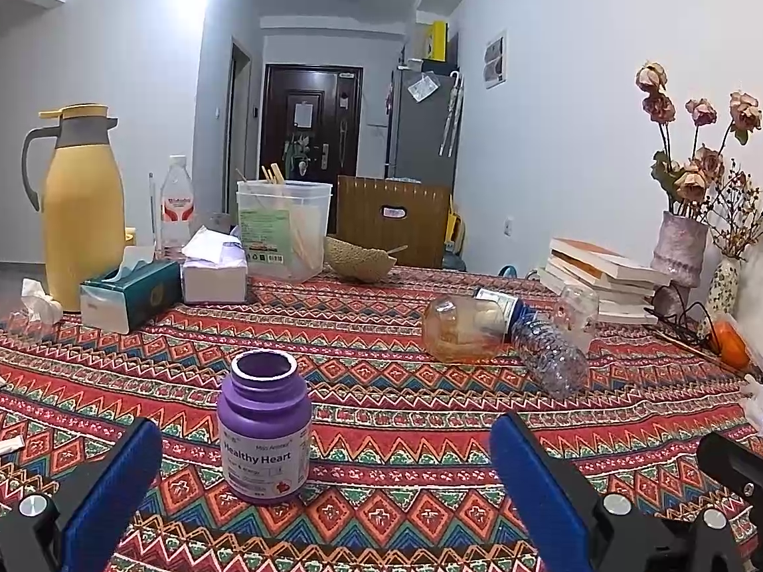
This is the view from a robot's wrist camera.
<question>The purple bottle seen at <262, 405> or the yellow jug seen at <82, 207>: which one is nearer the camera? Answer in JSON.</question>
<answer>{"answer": "purple bottle"}</answer>
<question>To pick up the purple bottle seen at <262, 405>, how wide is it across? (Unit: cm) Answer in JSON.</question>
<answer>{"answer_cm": 5.7}</answer>
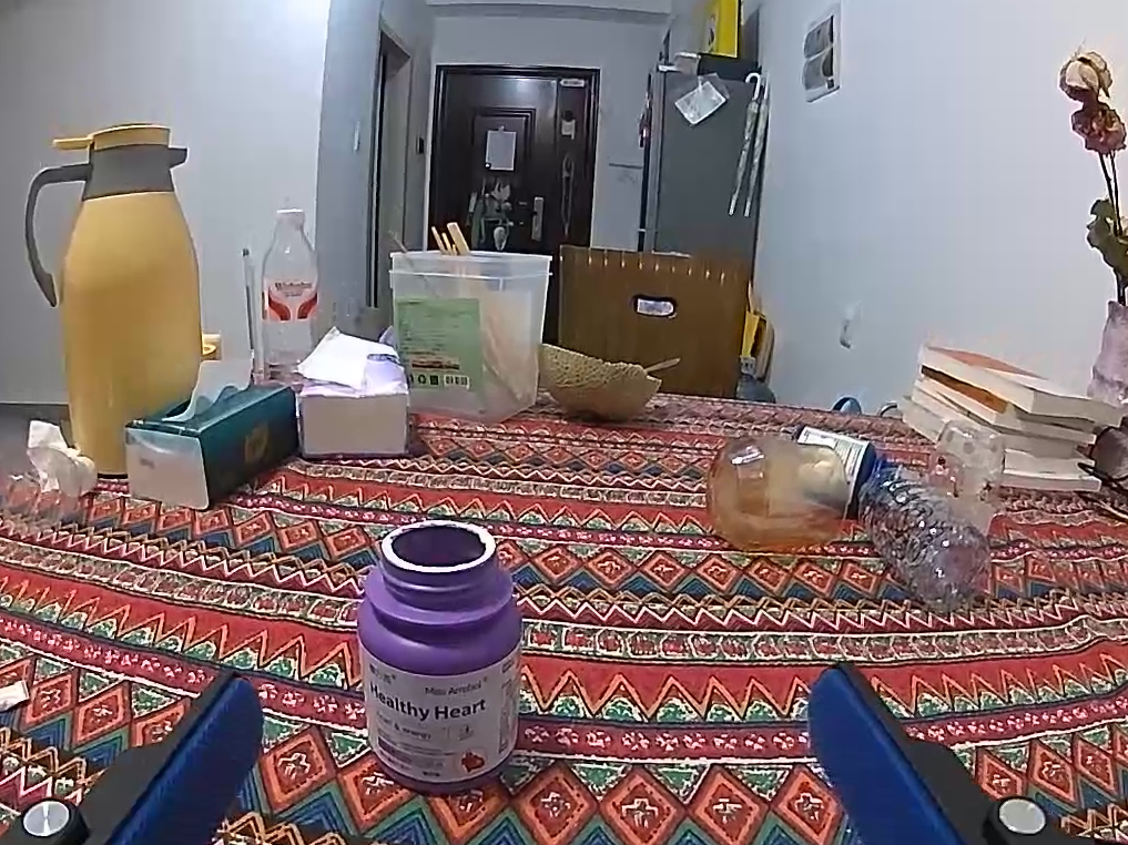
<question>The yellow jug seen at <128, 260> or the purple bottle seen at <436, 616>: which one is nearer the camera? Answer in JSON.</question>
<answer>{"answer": "purple bottle"}</answer>
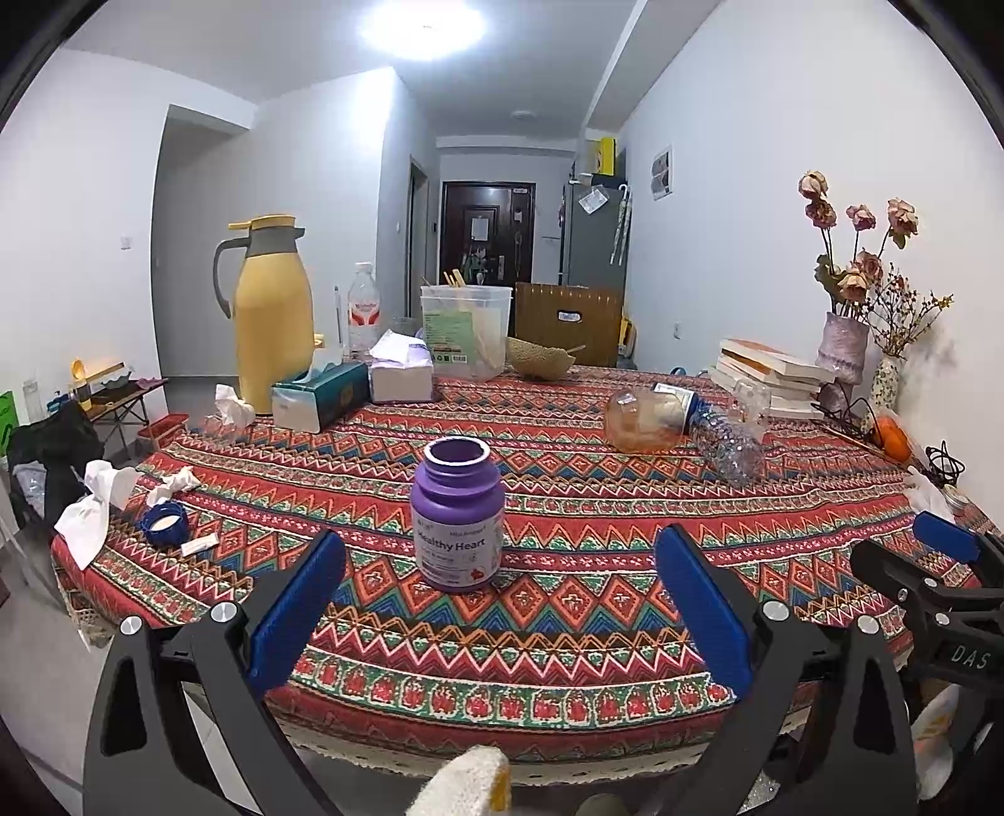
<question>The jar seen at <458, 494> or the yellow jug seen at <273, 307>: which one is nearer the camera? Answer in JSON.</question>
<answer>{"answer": "jar"}</answer>
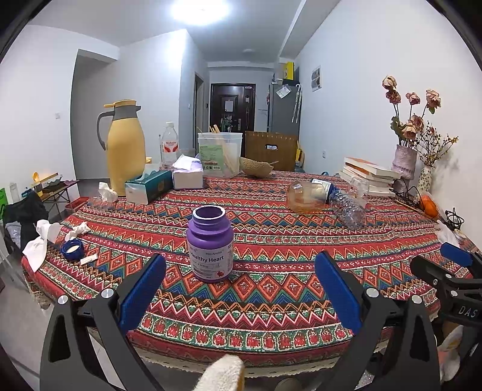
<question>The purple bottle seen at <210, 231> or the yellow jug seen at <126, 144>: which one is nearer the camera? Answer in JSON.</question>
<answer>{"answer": "purple bottle"}</answer>
